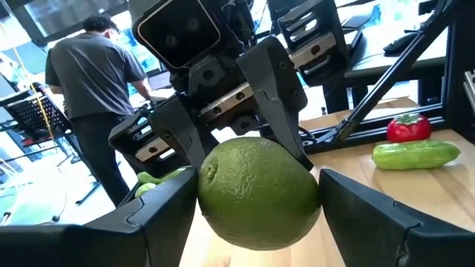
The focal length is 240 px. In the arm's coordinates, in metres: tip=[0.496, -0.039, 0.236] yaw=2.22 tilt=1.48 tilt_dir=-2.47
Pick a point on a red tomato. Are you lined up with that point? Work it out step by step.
Red tomato: at (410, 126)
Where the gripper would land if it went straight down: (261, 177)
Offset right in the picture: about 0.246 m
Offset up in the picture: about 0.296 m
Picture right, in the arm's axes = (cos(yaw), sin(yaw)) = (cos(2.22), sin(2.22)) = (-0.605, 0.797)
Picture up, in the arm's axes = (-sin(yaw), cos(yaw)) = (-0.797, -0.605)
Move = offset right * picture right + offset up * picture up = 0.246 * (-0.605, 0.797) + 0.296 * (-0.797, -0.605) = (-0.385, 0.017) m
New position = tip + move = (0.496, -0.039) + (-0.385, 0.017) = (0.111, -0.022) m
Length of the move = sqrt((-0.385)^2 + 0.017^2) = 0.385 m
Lined up (within 0.02 m)? 0.385 >= 0.02, so no
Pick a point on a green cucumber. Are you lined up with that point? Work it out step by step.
Green cucumber: at (426, 154)
Where the gripper would land if it went straight down: (261, 177)
Offset right in the picture: about 0.238 m
Offset up in the picture: about 0.242 m
Picture right, in the arm's axes = (cos(yaw), sin(yaw)) = (cos(2.22), sin(2.22)) = (-0.605, 0.797)
Picture up, in the arm's axes = (-sin(yaw), cos(yaw)) = (-0.797, -0.605)
Move = offset right * picture right + offset up * picture up = 0.238 * (-0.605, 0.797) + 0.242 * (-0.797, -0.605) = (-0.337, 0.043) m
New position = tip + move = (0.496, -0.039) + (-0.337, 0.043) = (0.159, 0.004) m
Length of the move = sqrt((-0.337)^2 + 0.043^2) = 0.340 m
Lined up (within 0.02 m)? 0.340 >= 0.02, so no
